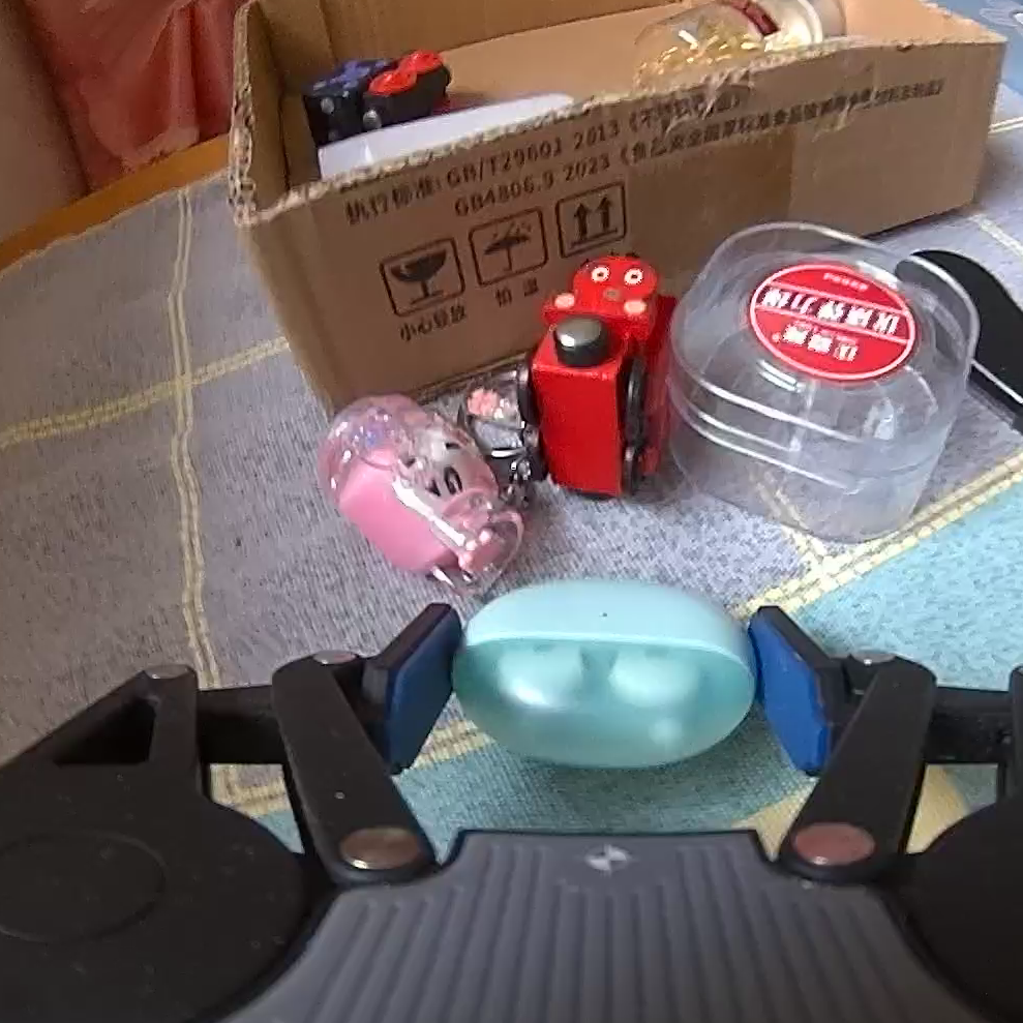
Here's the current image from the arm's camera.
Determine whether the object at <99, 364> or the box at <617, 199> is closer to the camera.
the box

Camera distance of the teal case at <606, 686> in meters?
~0.128 m

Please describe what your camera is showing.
A gripper with blue pads is around a shiny teal oval case above a checked cloth, with a red toy, a pink charm, a clear container and an open cardboard box beyond it.

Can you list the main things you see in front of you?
Cardboard box, red toy train, clear plastic container, pink keychain, teal case

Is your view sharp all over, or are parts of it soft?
The picture is bright enough to make things out, but it looks a bit soft and grainy in places.

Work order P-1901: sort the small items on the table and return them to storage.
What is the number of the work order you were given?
The work order number is P-1901.

